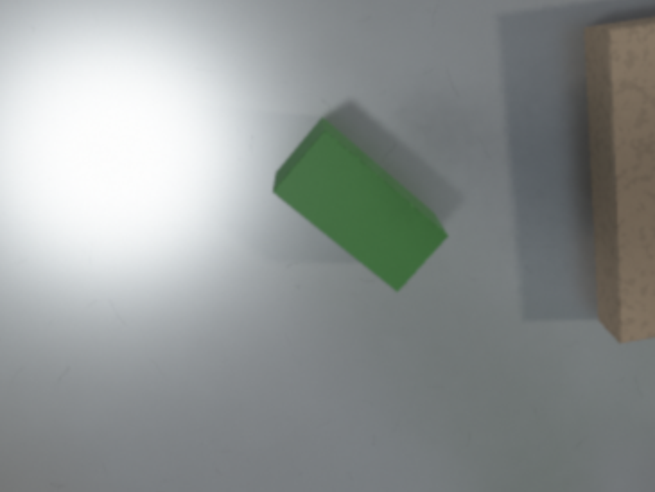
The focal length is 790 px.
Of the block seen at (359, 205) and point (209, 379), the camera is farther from point (209, 379).
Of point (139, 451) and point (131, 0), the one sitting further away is point (139, 451).
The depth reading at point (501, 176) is 30.4 centimetres.
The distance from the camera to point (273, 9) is 28.5 centimetres.
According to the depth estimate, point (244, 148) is 29.9 centimetres from the camera.
